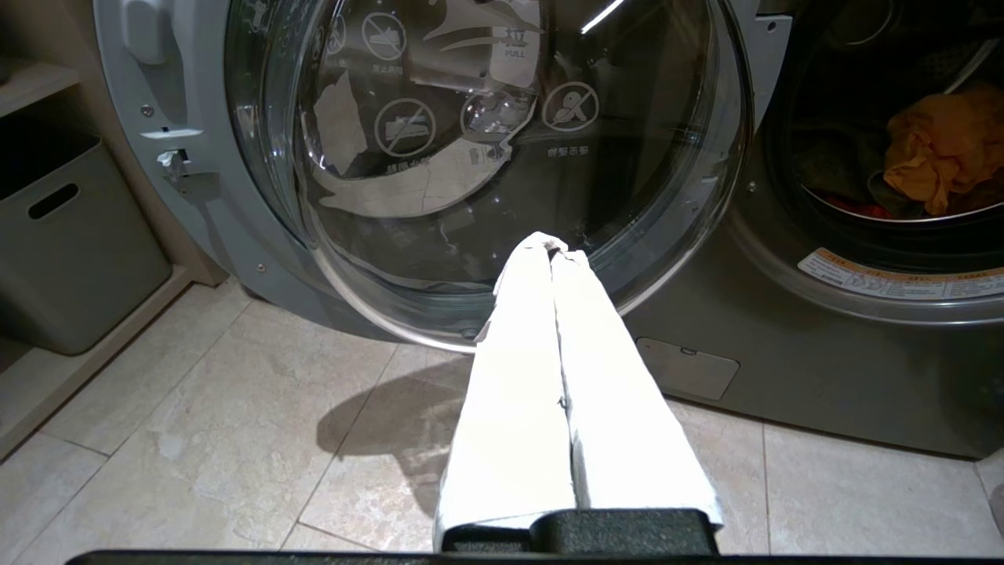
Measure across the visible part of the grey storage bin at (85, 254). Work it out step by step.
Actual span ~ 37.0 cm
Opposite edges: (85, 135), (85, 350)
Span in pixels = 350 - 135 = 215 px
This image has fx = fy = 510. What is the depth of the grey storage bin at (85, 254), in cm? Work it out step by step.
Depth = focal length * actual span / span in pixels = 510 * 37.0 / 215 = 87.8 cm
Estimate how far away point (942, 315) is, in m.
0.63
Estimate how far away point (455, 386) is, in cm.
89.5
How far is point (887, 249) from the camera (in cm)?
62.4
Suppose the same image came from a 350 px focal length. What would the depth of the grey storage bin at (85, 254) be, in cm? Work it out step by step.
Depth = focal length * actual span / span in pixels = 350 * 37.0 / 215 = 60.2 cm
